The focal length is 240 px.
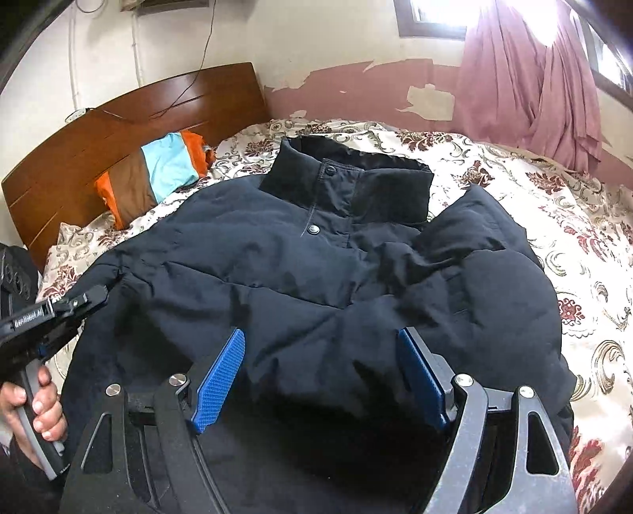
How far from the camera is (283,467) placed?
0.121 m

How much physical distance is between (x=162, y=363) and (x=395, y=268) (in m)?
0.224

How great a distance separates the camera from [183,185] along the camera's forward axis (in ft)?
2.484

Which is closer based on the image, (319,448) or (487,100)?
(319,448)

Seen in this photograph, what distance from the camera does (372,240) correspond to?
0.868 feet

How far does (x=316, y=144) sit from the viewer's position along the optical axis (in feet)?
1.098

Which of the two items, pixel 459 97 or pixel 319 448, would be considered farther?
pixel 459 97

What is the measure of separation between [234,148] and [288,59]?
0.601m

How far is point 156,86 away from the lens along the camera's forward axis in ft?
2.185

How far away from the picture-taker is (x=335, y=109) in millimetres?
1035

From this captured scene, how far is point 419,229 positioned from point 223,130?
114.6 cm

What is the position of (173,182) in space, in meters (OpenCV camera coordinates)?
(-0.521, -0.303, 0.727)

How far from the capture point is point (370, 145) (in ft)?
2.238

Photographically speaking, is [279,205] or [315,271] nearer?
[315,271]

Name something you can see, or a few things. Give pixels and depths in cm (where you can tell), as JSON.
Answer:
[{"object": "wooden headboard", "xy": [118, 114]}, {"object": "large dark navy padded jacket", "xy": [316, 268], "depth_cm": 23.3}, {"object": "floral bedspread", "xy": [573, 236]}]

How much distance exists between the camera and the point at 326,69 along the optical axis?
0.905m

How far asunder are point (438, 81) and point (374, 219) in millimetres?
887

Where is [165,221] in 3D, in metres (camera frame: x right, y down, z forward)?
(-0.212, -0.063, 0.289)
